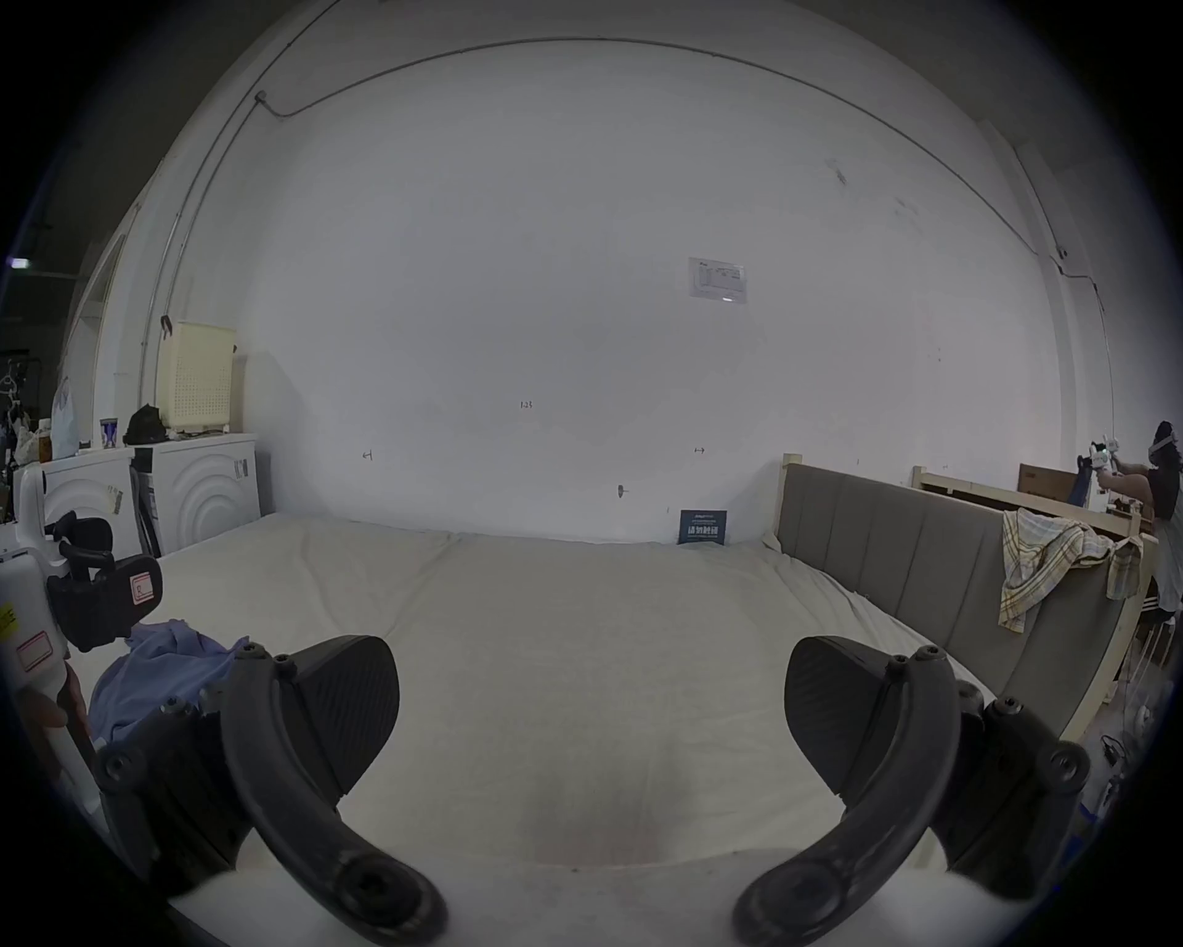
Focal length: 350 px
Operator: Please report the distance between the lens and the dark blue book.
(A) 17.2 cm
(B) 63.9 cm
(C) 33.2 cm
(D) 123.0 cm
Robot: D
